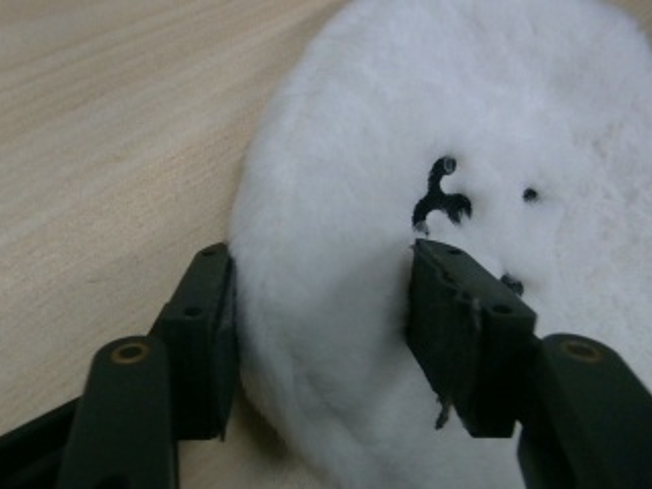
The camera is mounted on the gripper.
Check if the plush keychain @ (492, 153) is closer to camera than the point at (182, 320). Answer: no
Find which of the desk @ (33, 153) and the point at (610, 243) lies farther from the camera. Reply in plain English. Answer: Between the desk @ (33, 153) and the point at (610, 243), the object deeper in the scene is the point at (610, 243).
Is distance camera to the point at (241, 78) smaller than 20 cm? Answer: yes
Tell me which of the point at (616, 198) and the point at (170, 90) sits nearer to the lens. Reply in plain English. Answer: Out of the point at (616, 198) and the point at (170, 90), closest to the camera is the point at (170, 90).
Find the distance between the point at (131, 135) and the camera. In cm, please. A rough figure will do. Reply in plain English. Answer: From the lens, the point at (131, 135) is about 10 cm away.
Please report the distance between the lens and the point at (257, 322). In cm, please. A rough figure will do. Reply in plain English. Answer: Seen from the camera, the point at (257, 322) lies at a depth of 9 cm.
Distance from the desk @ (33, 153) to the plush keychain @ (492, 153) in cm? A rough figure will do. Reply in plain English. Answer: In the real scene, the plush keychain @ (492, 153) and the desk @ (33, 153) are separated by 12 cm, point to point.
